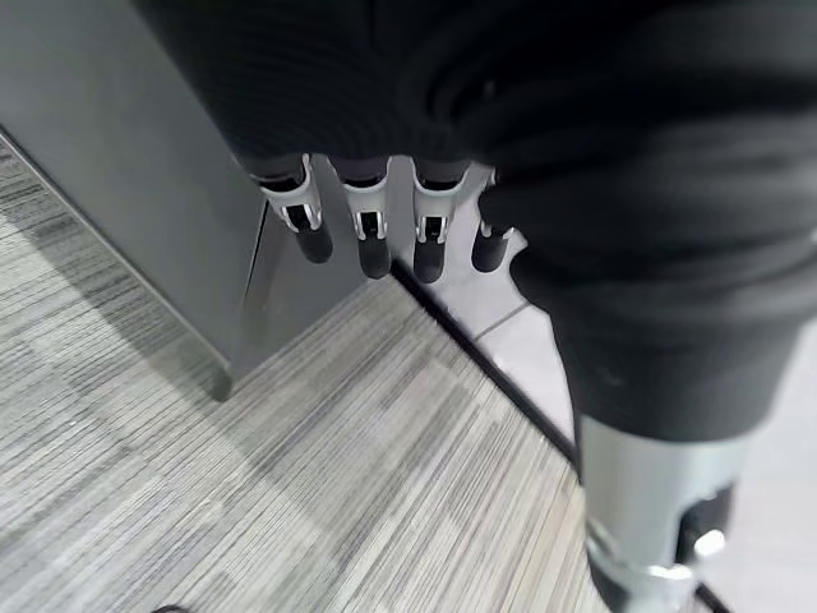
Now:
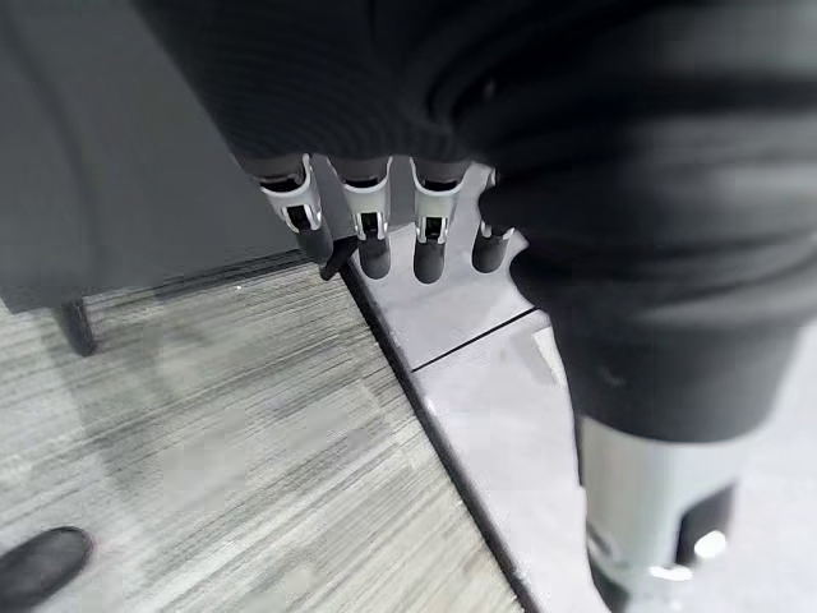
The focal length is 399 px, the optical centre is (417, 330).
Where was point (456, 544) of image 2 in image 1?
[550, 472]
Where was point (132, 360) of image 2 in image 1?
[259, 394]
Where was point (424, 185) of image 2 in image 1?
on the gripper
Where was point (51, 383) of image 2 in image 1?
[207, 432]
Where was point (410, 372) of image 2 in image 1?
[474, 339]
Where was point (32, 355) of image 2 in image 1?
[183, 413]
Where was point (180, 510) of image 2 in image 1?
[342, 504]
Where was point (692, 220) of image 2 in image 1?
on the gripper
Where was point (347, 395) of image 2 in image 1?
[428, 374]
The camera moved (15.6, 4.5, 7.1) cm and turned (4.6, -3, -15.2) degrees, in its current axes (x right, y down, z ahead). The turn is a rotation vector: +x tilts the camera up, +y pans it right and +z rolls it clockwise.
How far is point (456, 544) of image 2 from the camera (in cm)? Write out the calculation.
Same point in image 1: (550, 472)
Lens distortion: small
Corrected for the turn = (550, 472) rotated by (-4.6, 3, 15.2) degrees = (530, 547)
Disparity in x = 530 - 456 = 74 px
Pixels from centre = 530 - 417 = 113 px
Depth = (focal length * move right - pixels from centre * move ahead) / disparity = (399 * 15.6 - 113 * 7.1) / 74 = (6224.4 - 802.3) / 74 = 5422.1 / 74 = 73.3 cm
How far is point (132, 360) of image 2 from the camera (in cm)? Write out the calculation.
Same point in image 1: (259, 394)
Lens distortion: small
Corrected for the turn = (259, 394) rotated by (-4.6, 3, 15.2) degrees = (266, 384)
Disparity in x = 266 - 132 = 134 px
Pixels from centre = 266 - 417 = -151 px
Depth = (focal length * move right - pixels from centre * move ahead) / disparity = (399 * 15.6 - (-151) * 7.1) / 134 = (6224.4 - (-1072.1)) / 134 = 7296.5 / 134 = 54.5 cm
